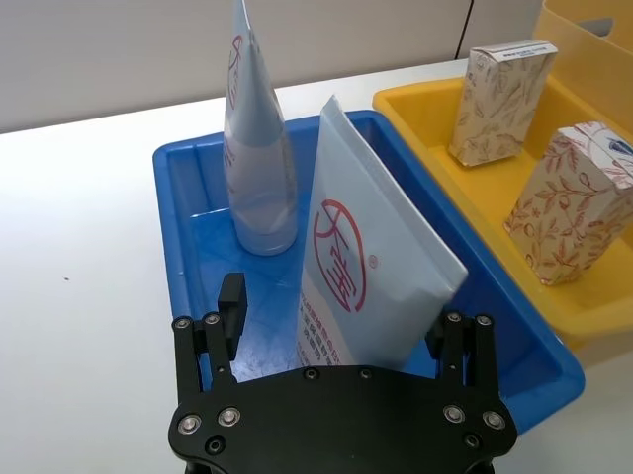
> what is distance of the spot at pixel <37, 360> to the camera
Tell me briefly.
Close to 24.9 centimetres.
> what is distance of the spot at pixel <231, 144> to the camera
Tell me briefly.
Around 22.7 centimetres.
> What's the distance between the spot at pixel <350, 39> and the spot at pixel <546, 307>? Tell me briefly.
Estimated: 39.6 centimetres.
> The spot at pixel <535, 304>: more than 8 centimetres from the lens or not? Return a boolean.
True
